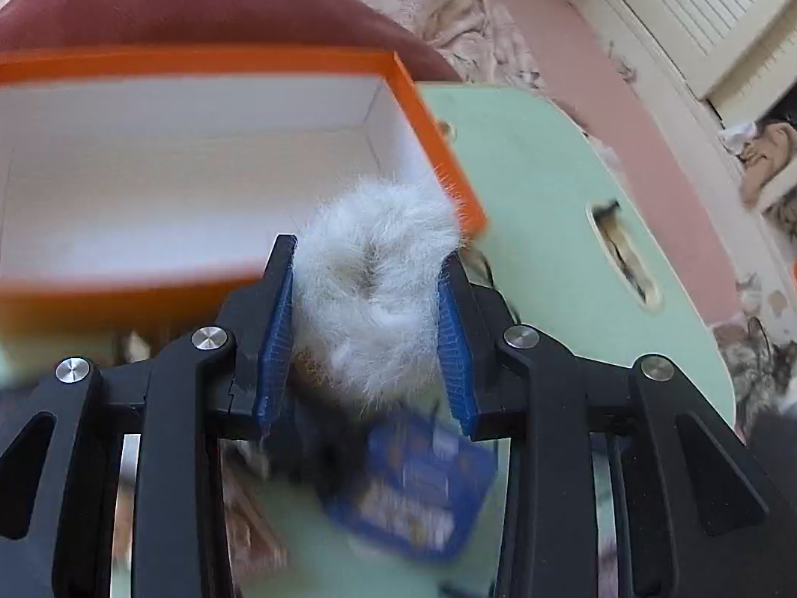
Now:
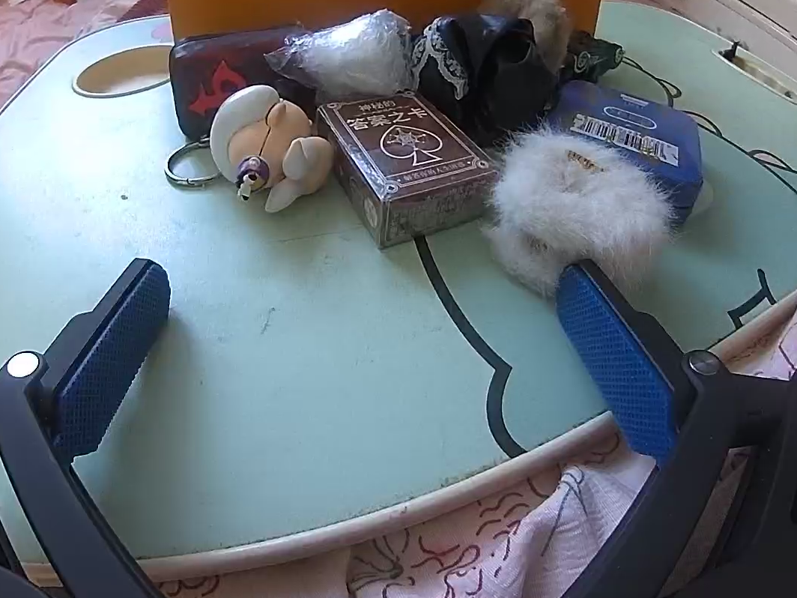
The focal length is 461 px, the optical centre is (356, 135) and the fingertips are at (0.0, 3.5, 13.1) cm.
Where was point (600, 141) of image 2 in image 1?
[378, 533]
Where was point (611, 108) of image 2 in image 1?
[411, 467]
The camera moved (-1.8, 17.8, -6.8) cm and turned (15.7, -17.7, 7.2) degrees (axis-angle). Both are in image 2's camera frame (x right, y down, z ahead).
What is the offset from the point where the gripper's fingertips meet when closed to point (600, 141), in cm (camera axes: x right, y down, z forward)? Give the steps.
Match in image 1: (378, 533)
Lens distortion: too large to triangulate
Estimated depth ≈ 14.8 cm
Right of the camera ≈ 8.7 cm
Down from the camera ≈ 0.2 cm
Offset = (right, down, depth) - fingertips = (8.7, 0.2, 14.8) - (0.0, 3.5, 13.1) = (8.7, -3.3, 1.7) cm
Between the fingers? no
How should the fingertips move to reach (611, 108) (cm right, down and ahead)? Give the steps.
Match in image 1: (411, 467)
Lens distortion: too large to triangulate
Estimated depth ≈ 16.5 cm
Right of the camera ≈ 10.3 cm
Down from the camera ≈ -1.1 cm
Offset = (right, down, depth) - fingertips = (10.3, -1.1, 16.5) - (0.0, 3.5, 13.1) = (10.3, -4.6, 3.4) cm
Between the fingers? no
